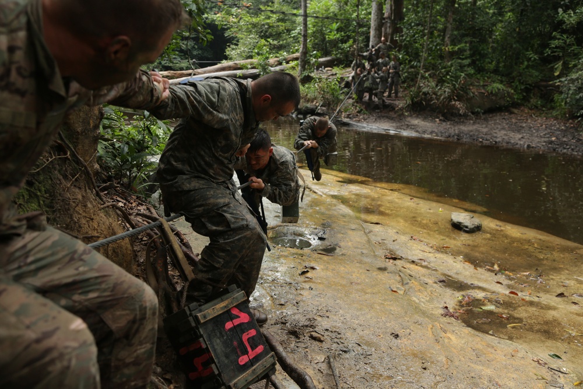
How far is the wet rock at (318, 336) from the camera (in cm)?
298.4
